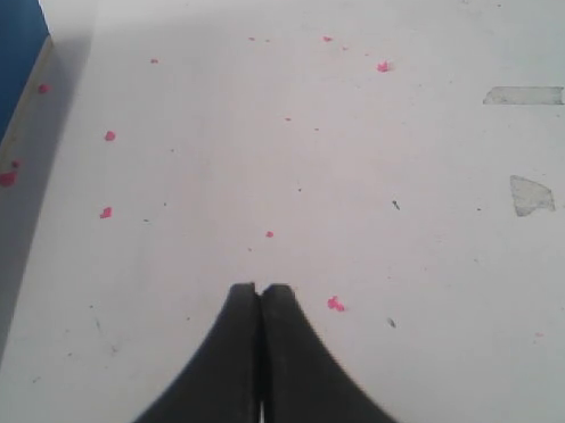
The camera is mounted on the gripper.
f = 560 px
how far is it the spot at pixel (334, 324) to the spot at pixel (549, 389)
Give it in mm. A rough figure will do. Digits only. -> 93
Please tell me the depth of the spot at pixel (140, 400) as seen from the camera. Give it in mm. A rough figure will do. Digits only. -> 254
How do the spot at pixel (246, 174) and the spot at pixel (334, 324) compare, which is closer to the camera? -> spot at pixel (334, 324)
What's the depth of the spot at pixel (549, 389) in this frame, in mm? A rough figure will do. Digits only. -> 248
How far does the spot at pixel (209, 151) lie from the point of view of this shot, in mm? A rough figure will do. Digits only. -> 365
